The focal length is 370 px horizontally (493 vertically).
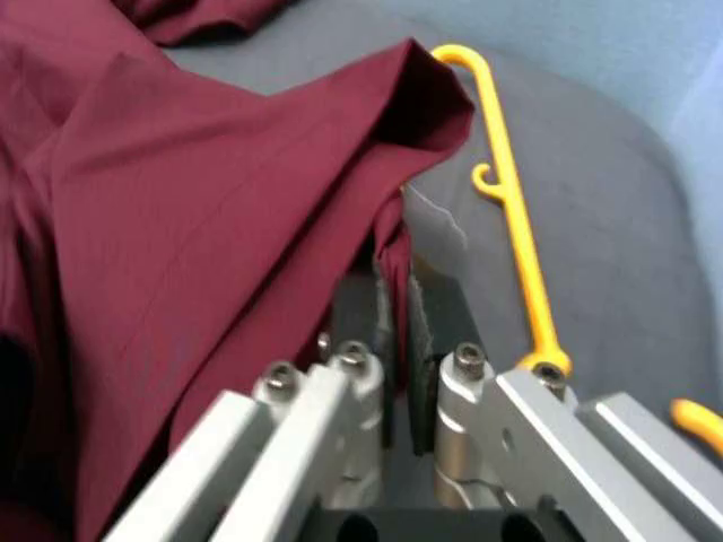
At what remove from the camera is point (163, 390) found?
5.55 inches

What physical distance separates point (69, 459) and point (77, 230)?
7.5cm

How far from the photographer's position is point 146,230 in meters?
0.165

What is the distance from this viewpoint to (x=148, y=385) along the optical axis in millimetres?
143

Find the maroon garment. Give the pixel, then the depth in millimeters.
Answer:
(192, 226), 162 millimeters

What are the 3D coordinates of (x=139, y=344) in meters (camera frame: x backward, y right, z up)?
(-0.150, -0.090, -0.022)

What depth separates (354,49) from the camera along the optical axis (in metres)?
0.350

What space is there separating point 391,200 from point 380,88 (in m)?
0.043

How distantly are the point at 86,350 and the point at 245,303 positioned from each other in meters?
0.073

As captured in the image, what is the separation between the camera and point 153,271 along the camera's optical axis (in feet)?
0.520

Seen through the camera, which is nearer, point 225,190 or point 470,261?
point 225,190

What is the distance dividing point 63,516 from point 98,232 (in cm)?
8.9

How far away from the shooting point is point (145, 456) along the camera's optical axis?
13.4cm

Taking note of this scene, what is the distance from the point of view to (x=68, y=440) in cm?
15.2

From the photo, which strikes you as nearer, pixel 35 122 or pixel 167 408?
pixel 167 408

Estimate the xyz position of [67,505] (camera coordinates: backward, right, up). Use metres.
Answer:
(-0.144, -0.116, -0.069)

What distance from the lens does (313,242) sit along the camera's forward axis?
0.149m
